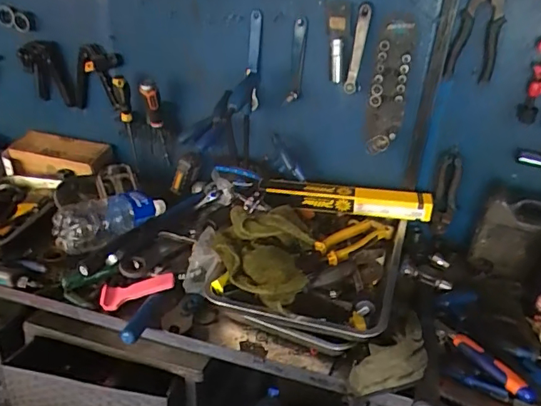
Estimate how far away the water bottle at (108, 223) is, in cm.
93.0
